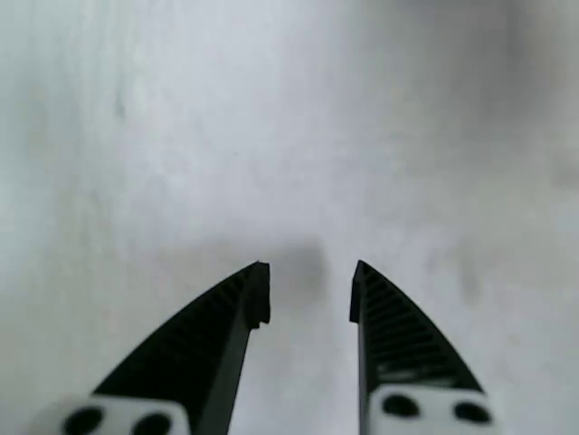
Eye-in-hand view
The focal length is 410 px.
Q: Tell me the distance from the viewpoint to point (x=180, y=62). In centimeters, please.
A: I'd say 15.2 cm.
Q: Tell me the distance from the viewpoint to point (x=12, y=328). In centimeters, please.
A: I'd say 14.9 cm.
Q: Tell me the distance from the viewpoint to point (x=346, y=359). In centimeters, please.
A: I'd say 13.7 cm.
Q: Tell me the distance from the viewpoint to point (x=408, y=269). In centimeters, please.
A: I'd say 13.7 cm.
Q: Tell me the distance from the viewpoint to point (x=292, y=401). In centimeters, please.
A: I'd say 13.7 cm.
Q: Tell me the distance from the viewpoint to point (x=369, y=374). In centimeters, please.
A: I'd say 8.5 cm.
